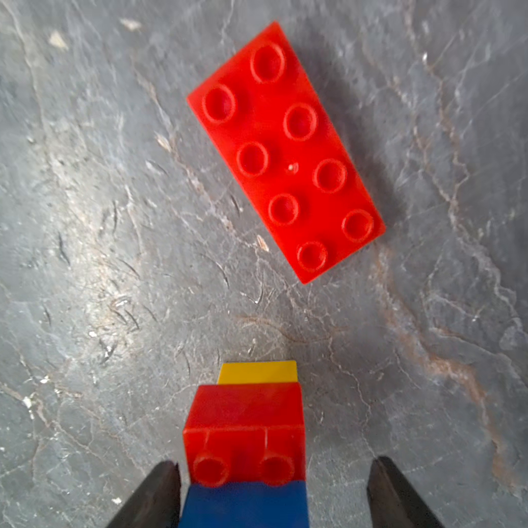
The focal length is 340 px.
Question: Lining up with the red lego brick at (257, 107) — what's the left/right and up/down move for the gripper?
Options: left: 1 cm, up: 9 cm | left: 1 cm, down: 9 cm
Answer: left: 1 cm, up: 9 cm

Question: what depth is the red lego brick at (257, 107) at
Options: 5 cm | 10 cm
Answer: 10 cm

